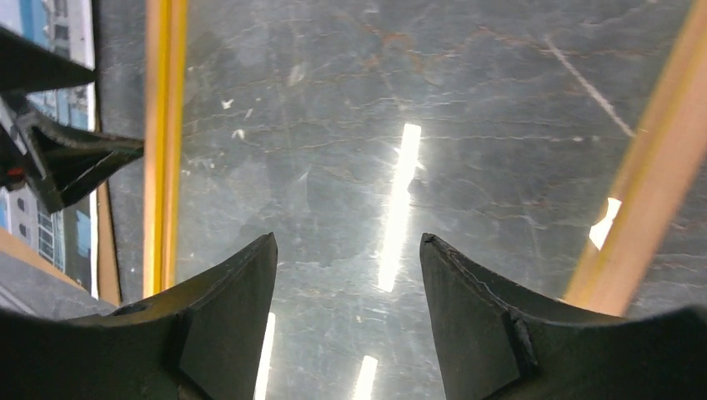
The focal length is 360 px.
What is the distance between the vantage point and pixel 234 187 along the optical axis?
28.2 cm

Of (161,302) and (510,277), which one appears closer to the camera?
(161,302)

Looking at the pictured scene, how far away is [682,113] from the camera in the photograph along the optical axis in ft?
0.489

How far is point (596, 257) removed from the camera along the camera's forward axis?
0.174 m

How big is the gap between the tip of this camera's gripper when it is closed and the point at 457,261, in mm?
53

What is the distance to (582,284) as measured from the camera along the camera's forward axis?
0.589 ft

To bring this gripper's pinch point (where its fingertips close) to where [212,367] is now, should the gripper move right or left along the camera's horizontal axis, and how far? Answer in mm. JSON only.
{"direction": "left", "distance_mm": 30}

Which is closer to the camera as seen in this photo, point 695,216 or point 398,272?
point 695,216

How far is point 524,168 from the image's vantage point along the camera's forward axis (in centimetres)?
18.2

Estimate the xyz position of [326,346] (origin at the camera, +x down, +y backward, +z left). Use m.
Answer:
(0.108, -0.268, 0.019)

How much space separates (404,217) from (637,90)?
0.126 meters

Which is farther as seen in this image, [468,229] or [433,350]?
[433,350]

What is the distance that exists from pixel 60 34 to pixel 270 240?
37.7cm

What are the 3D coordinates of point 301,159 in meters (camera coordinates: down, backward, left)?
(-0.029, -0.247, 0.034)

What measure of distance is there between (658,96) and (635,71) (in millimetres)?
14

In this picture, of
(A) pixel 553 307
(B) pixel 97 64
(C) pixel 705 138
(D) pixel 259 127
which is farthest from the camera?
(B) pixel 97 64

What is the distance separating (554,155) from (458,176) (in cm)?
4.7

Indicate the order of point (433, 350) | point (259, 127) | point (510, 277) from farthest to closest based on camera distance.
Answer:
1. point (259, 127)
2. point (433, 350)
3. point (510, 277)

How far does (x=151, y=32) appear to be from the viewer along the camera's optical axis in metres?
0.280

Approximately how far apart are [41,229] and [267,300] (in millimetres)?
487

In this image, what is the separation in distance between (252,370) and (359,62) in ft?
0.566

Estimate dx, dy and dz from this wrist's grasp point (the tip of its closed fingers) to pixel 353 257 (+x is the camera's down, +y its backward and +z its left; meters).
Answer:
(0.021, -0.092, -0.003)

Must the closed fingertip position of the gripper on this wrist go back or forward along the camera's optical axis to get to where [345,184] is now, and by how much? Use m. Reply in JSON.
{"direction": "forward", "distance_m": 0.084}

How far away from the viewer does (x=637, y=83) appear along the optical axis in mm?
155

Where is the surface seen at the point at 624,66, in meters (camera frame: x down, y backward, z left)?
(-0.059, -0.156, -0.119)

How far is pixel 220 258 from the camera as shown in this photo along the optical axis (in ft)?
1.003

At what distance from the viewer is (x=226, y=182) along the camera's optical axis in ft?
0.935
